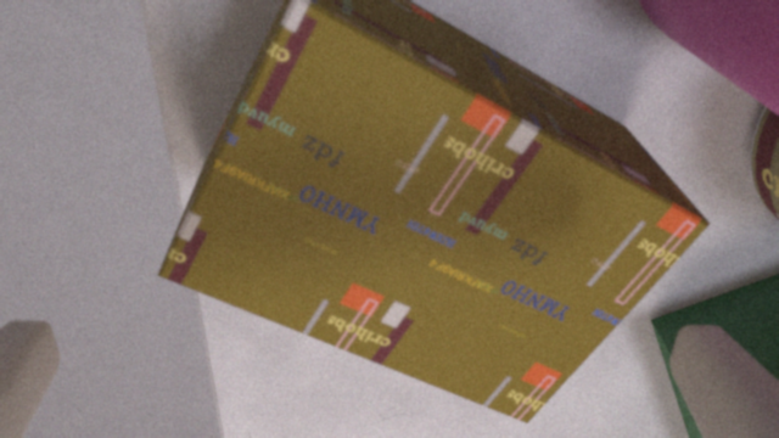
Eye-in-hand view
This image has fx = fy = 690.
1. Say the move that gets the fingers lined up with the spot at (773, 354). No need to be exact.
right: 13 centimeters; down: 7 centimeters
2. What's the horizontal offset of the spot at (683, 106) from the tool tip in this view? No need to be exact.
right: 9 centimeters
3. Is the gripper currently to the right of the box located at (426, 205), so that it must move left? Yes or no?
no
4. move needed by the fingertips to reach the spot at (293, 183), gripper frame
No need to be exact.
left: 2 centimeters; up: 1 centimeter; forward: 4 centimeters
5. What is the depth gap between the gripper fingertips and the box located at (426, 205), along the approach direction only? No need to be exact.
approximately 4 centimeters
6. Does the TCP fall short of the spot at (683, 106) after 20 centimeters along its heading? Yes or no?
no
